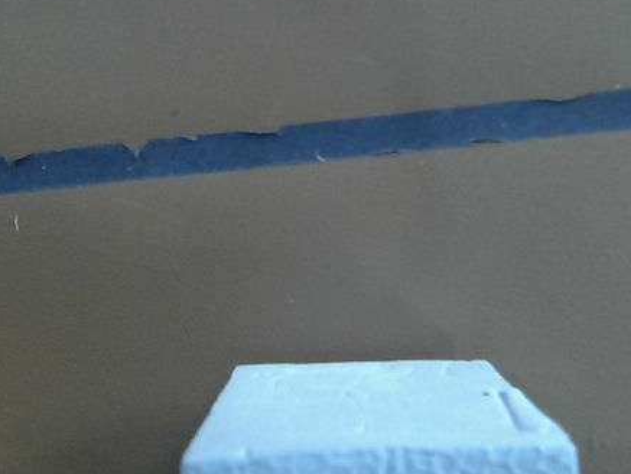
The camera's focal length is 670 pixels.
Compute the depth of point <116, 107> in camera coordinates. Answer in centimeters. Somewhere near 16.8 cm.
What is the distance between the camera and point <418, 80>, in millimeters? 164 mm, roughly.
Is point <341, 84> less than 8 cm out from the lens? No.
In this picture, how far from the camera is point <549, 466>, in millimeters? Approximately 108 mm.
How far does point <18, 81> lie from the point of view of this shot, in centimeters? 16.9 cm or so.
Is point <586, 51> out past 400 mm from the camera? No.
